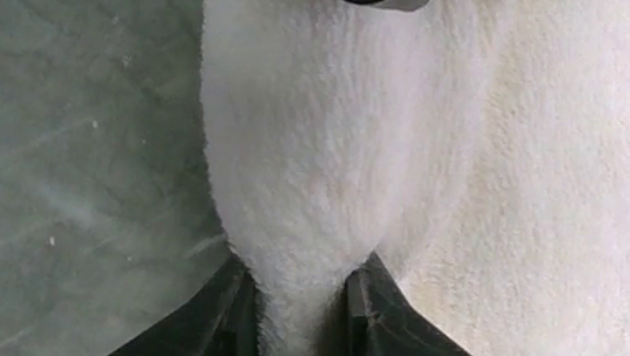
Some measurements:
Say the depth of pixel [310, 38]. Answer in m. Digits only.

0.122

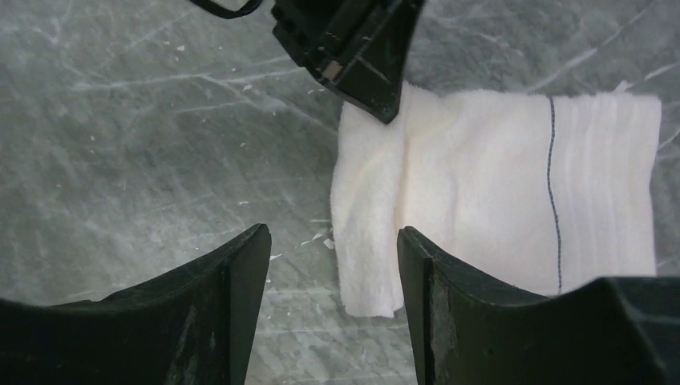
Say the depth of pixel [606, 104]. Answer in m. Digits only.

0.254

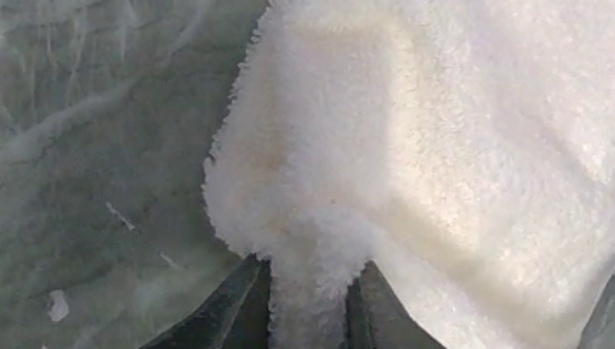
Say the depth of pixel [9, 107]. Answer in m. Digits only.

0.143

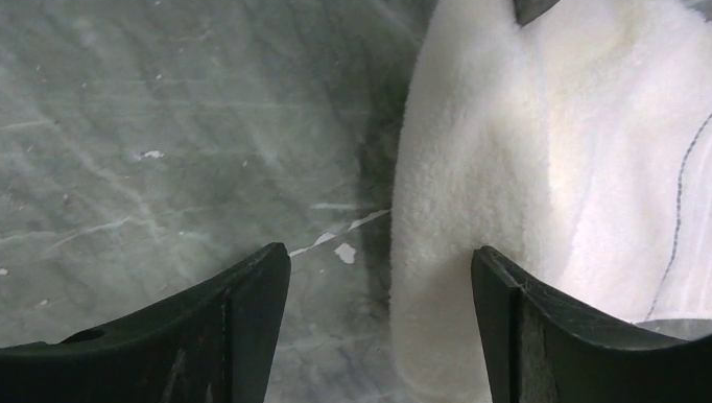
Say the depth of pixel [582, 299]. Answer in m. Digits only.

0.198

